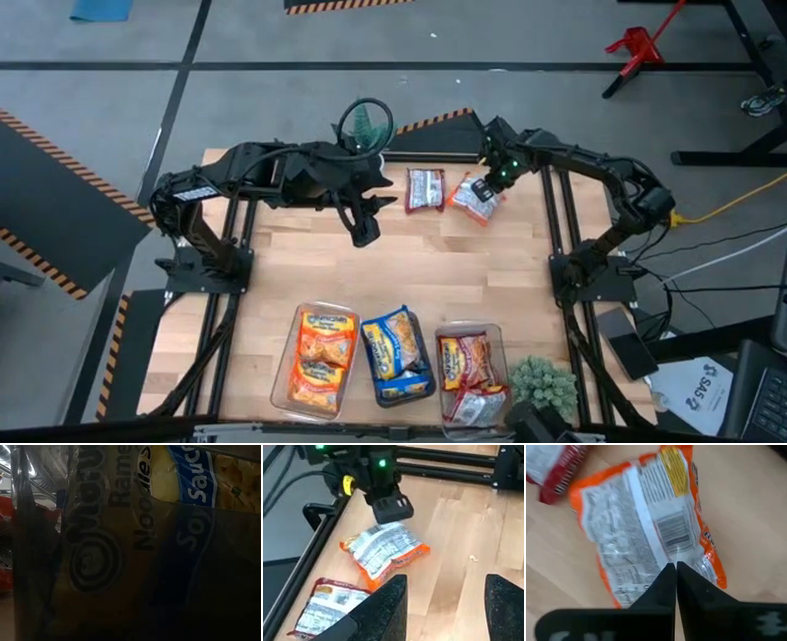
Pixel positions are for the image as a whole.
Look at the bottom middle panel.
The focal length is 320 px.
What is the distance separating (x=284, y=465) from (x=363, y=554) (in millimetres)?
1849

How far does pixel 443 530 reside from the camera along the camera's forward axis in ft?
2.08

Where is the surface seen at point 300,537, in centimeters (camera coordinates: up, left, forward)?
(3.2, 51.3, 180.7)

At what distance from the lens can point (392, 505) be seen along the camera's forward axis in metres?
0.46

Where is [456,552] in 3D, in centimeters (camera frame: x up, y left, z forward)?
(-1.7, -11.9, 60.0)

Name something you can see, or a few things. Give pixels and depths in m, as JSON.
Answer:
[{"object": "orange packet", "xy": [384, 551], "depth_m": 0.579}]

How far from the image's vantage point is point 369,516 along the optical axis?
688 millimetres

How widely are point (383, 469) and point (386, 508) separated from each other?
5.9 centimetres

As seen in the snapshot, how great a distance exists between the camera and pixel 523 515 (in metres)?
0.62

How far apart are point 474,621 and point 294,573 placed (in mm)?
340

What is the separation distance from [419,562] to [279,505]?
5.245 ft

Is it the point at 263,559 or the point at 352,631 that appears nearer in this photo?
the point at 352,631

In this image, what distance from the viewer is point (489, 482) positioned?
0.67 meters

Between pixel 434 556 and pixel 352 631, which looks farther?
pixel 434 556

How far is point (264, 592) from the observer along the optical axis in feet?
4.91

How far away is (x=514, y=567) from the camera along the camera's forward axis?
22.08 inches

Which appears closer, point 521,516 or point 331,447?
point 331,447

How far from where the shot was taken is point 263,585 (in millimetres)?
1519
